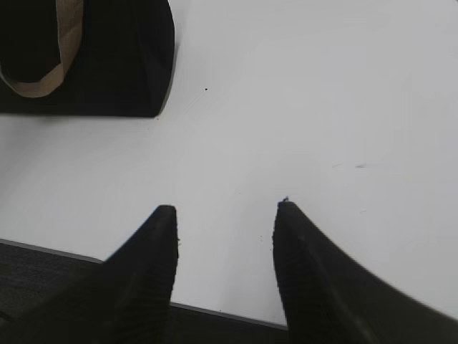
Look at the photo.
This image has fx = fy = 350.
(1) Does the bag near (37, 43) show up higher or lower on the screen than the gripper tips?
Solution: higher
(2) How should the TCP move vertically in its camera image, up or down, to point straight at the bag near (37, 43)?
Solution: up
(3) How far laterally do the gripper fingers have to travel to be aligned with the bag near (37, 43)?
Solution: 19.7 cm to the left
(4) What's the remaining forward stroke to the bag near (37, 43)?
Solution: 30.2 cm
